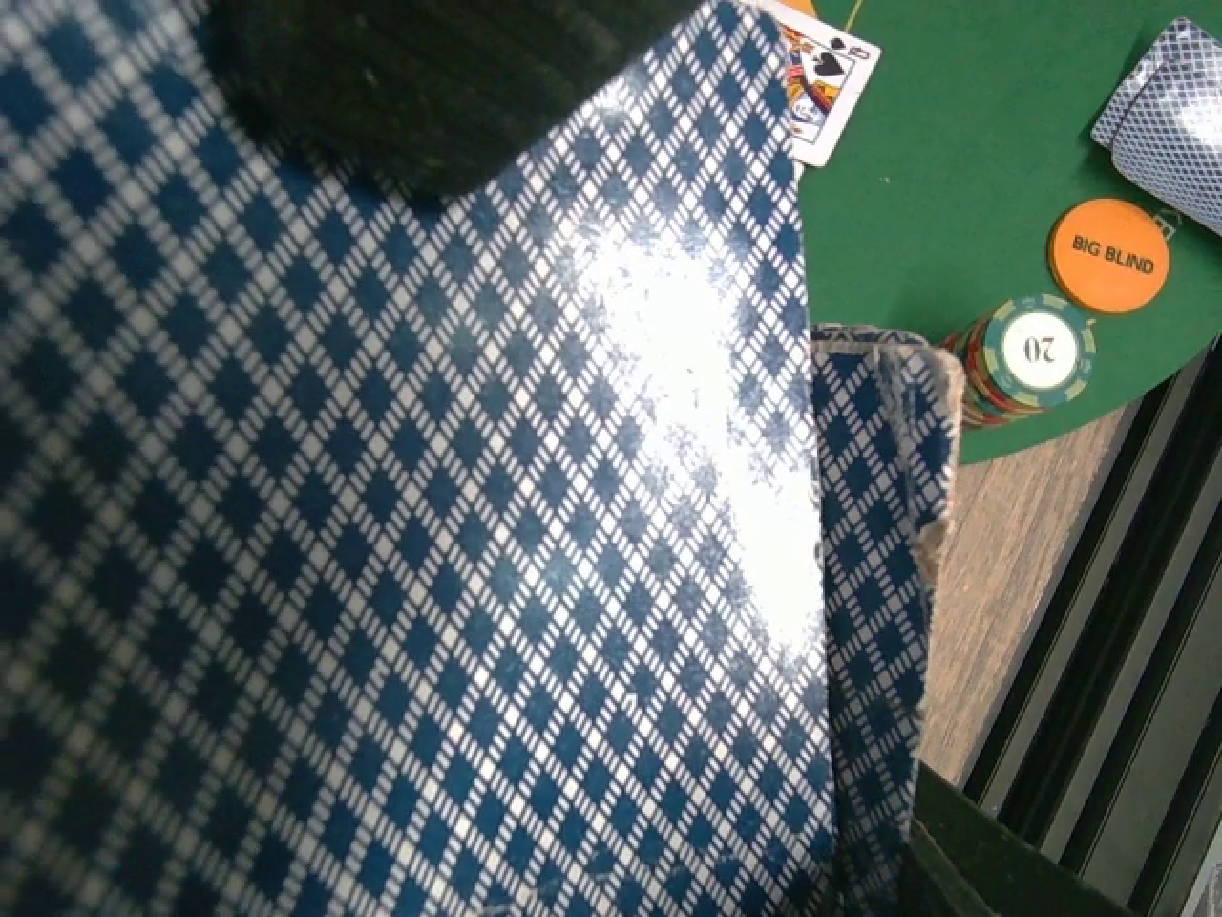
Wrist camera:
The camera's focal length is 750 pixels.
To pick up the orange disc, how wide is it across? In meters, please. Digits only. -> 0.050
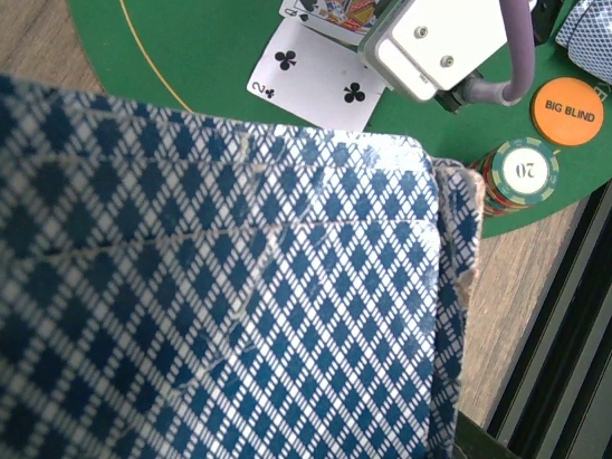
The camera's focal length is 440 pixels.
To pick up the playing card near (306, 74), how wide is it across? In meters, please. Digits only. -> 0.059
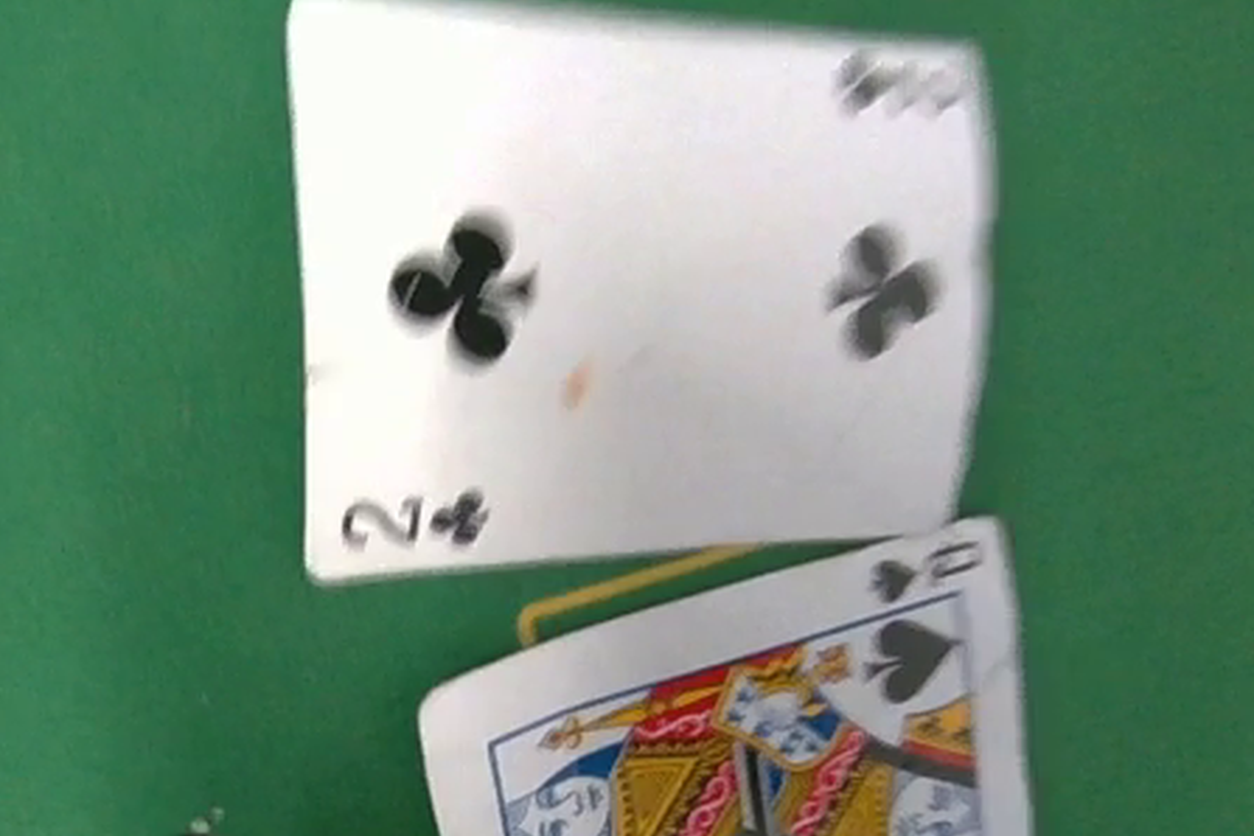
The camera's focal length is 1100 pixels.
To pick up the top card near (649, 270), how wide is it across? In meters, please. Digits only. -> 0.060
